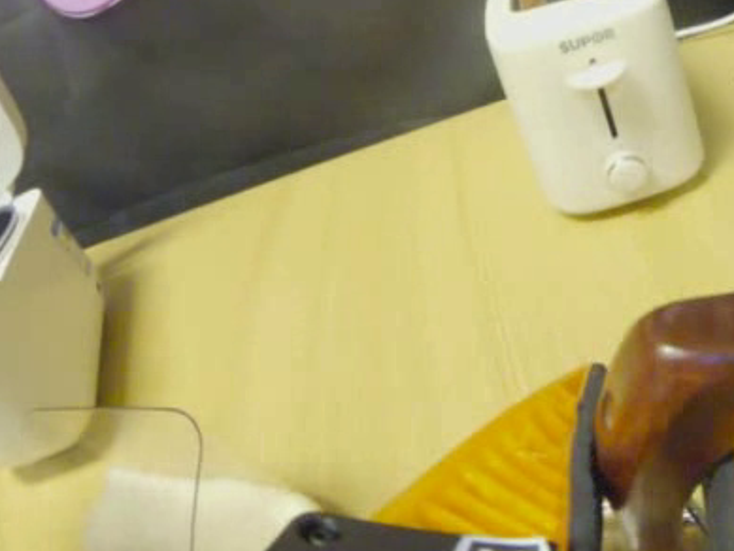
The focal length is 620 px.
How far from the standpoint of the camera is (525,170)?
1.699 feet

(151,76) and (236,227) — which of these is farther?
(151,76)

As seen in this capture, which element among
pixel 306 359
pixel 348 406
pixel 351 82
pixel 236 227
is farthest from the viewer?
pixel 351 82

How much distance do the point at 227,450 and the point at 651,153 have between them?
401 millimetres

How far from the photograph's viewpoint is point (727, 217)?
0.357 meters

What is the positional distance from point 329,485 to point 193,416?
6.50 inches

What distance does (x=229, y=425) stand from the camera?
17.83 inches

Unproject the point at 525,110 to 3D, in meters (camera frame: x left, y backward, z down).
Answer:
(-0.106, -0.390, -0.128)

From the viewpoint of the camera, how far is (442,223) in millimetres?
517

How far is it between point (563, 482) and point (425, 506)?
24 mm

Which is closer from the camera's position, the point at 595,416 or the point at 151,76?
the point at 595,416

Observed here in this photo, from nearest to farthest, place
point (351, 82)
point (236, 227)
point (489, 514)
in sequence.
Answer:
1. point (489, 514)
2. point (236, 227)
3. point (351, 82)

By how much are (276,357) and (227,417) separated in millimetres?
72

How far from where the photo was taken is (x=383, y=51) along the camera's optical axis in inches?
29.32

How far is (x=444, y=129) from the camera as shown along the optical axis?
0.662m

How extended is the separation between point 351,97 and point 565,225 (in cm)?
46.2

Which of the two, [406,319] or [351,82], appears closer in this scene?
[406,319]

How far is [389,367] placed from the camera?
420mm

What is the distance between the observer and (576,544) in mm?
81

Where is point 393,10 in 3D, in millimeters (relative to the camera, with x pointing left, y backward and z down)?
(-13, -701, -365)

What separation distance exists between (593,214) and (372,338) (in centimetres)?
19.8

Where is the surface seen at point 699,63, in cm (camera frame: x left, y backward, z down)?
(-33.8, -52.3, -24.9)

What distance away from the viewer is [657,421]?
0.079m
